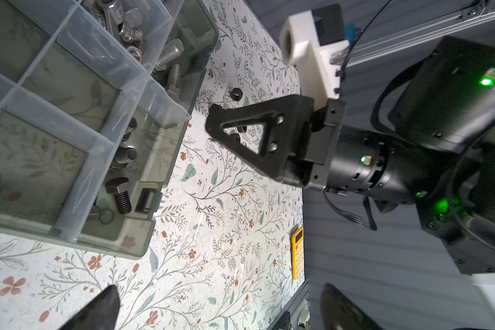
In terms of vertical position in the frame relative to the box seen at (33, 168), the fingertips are further down.
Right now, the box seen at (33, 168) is 0.179 meters from the gripper tips.
